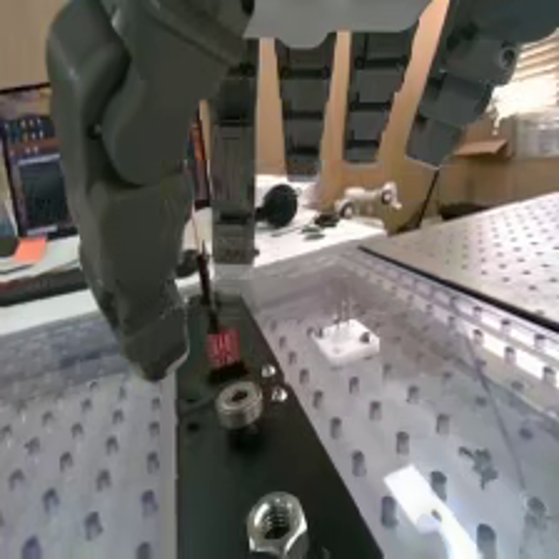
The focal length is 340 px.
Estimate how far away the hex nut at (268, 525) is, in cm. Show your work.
Real size ~ 1.9 cm
Edge pixels: (248, 525), (305, 525)
Size in the image = 305 - 248 = 57 px
Depth = focal length * real size / size in the image = 340 * 1.9 / 57 = 11.3 cm
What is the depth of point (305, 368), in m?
0.237
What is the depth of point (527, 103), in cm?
247.2
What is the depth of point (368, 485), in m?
0.149
